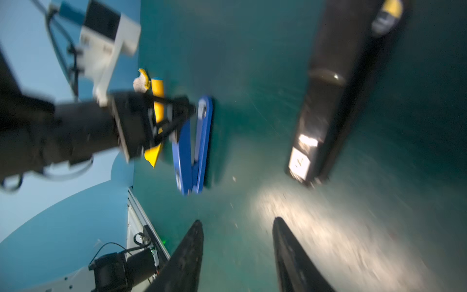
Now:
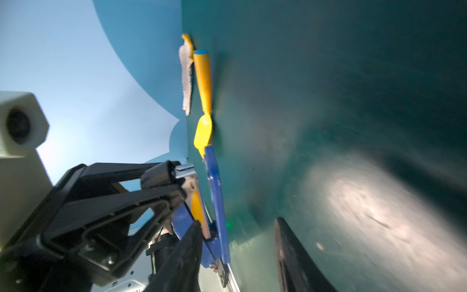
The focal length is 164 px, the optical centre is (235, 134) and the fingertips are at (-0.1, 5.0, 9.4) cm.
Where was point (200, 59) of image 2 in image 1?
[156, 82]
